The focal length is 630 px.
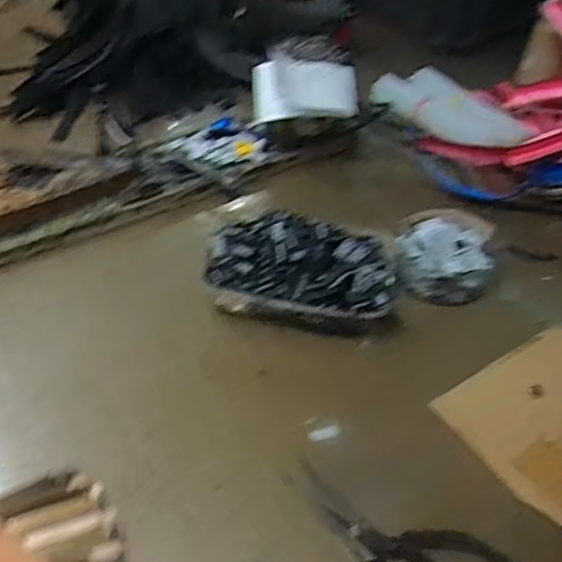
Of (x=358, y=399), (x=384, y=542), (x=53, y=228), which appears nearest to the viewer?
(x=384, y=542)

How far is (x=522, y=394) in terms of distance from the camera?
1.732ft

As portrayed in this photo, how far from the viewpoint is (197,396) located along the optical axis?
1.676 feet

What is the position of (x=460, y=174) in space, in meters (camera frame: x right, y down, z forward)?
(0.213, -0.125, 0.769)

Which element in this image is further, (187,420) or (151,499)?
(187,420)

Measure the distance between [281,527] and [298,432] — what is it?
0.283 ft

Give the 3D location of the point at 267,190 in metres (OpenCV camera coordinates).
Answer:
(-0.016, -0.101, 0.719)

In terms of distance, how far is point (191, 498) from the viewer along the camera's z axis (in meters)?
0.445

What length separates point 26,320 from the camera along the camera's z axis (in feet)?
1.820

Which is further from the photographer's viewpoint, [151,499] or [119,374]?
[119,374]

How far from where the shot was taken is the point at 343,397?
0.503 m

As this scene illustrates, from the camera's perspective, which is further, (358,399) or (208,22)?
(208,22)

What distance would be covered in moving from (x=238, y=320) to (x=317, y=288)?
2.98 inches

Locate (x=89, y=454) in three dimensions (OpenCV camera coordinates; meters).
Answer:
(-0.144, 0.131, 0.460)

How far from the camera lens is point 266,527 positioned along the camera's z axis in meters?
0.422

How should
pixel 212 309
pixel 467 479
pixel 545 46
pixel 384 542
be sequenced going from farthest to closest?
pixel 545 46
pixel 212 309
pixel 467 479
pixel 384 542

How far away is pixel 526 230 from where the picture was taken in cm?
79.2

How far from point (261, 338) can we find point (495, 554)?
24.5 centimetres

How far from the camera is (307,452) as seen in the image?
1.568 feet

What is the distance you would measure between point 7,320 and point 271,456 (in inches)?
10.52

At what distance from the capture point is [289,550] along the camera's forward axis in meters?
0.410

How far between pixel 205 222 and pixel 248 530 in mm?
324

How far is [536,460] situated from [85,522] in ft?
1.089
